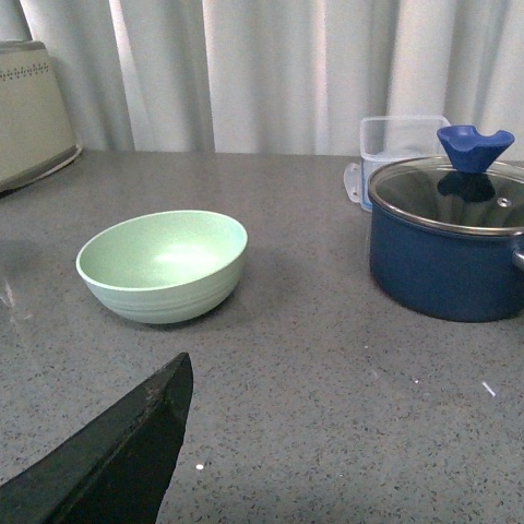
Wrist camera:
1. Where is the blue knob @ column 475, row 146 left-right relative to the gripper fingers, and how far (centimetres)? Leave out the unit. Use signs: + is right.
10.7
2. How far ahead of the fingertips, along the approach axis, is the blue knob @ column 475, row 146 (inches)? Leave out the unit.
10.4
